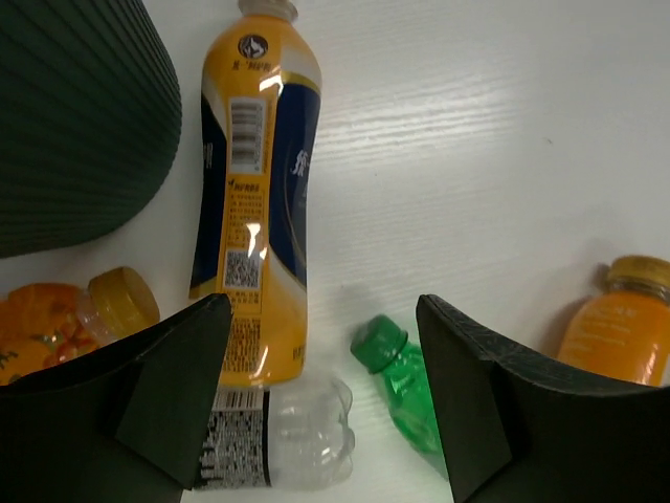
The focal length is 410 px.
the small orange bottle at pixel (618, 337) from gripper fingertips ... 183 millimetres.
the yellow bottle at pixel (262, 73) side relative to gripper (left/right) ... Left.
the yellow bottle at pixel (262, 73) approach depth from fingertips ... 107 millimetres.
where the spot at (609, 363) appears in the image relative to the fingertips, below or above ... Below.
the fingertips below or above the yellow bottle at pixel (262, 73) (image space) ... Below.
